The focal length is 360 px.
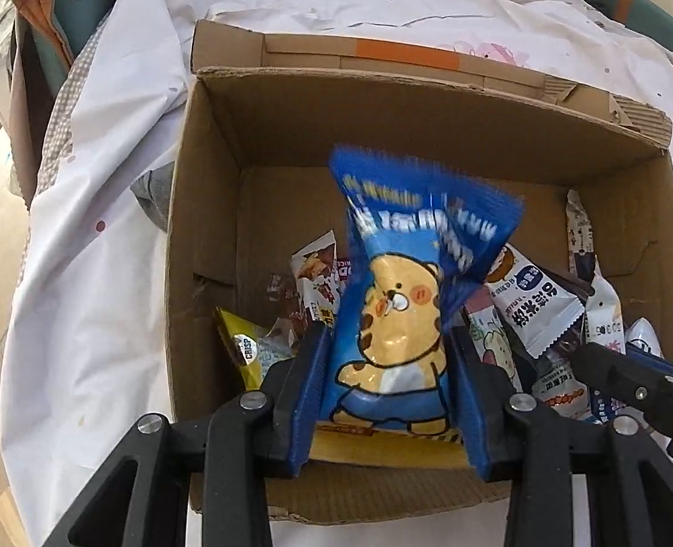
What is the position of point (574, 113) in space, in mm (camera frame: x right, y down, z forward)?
(120, -81, 138)

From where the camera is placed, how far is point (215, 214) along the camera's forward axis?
0.574 ft

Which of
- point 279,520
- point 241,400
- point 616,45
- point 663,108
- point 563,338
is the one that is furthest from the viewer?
point 616,45

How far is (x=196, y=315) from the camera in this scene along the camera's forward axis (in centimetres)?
14.6

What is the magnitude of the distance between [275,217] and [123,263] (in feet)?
0.44

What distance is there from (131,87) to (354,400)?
37.5cm

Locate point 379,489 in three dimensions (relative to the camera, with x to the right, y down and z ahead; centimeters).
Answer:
(1.6, 10.0, 14.2)

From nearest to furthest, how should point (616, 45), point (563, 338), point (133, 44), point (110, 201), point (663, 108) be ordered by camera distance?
point (563, 338), point (110, 201), point (133, 44), point (663, 108), point (616, 45)

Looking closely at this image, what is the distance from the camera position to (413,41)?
0.43 m

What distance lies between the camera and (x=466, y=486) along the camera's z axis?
0.14 metres

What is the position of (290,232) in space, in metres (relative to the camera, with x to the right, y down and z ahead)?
(-0.030, -0.026, 0.227)

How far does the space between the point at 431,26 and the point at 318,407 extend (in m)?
0.60

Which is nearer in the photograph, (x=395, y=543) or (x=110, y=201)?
(x=395, y=543)

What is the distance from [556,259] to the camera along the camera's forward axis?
0.785ft

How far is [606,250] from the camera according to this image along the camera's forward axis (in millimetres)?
217

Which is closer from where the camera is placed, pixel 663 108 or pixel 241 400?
pixel 241 400

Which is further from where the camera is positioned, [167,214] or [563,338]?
[167,214]

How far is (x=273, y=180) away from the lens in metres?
0.23

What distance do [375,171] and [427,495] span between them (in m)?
0.14

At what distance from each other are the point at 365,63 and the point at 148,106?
0.22m

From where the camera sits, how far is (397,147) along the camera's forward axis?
0.653 ft

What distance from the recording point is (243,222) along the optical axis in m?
0.23
